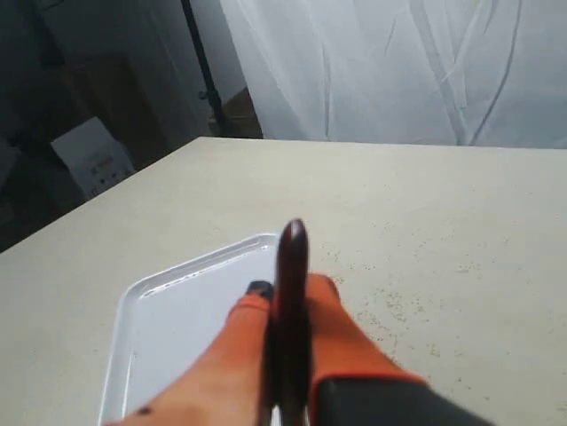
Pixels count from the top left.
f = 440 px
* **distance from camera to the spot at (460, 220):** 446 mm
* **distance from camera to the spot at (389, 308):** 375 mm
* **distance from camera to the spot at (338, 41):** 770 mm
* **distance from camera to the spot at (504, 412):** 276 mm
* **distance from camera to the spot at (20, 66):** 1907 mm
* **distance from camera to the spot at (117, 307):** 475 mm
